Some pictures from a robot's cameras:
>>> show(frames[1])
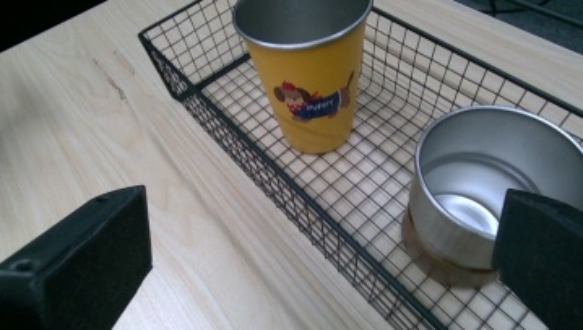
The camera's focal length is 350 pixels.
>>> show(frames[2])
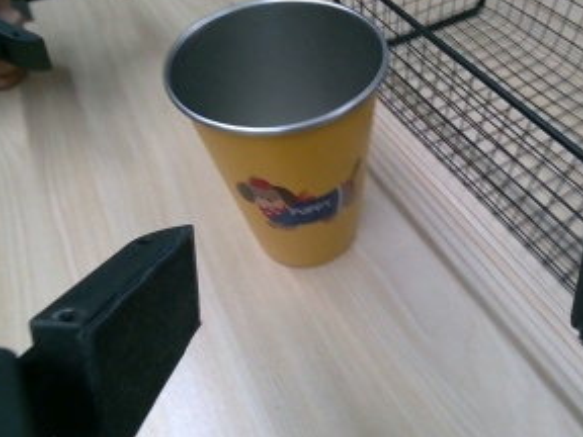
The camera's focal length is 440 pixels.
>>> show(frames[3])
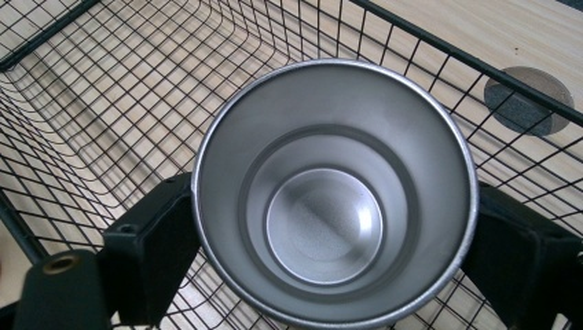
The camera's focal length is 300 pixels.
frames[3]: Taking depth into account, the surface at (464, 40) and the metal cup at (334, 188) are 6.6 in apart.
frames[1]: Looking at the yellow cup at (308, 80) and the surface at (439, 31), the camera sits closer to the yellow cup at (308, 80).
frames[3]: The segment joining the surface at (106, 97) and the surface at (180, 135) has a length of 2.6 in.
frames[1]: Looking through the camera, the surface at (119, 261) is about 2.9 in away.
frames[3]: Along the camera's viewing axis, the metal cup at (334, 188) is 4.2 in out.
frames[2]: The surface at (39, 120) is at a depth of 13.6 in.
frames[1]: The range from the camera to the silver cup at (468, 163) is 8.6 in.
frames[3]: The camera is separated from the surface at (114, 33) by 9.1 in.
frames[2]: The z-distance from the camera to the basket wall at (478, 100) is 11.9 in.
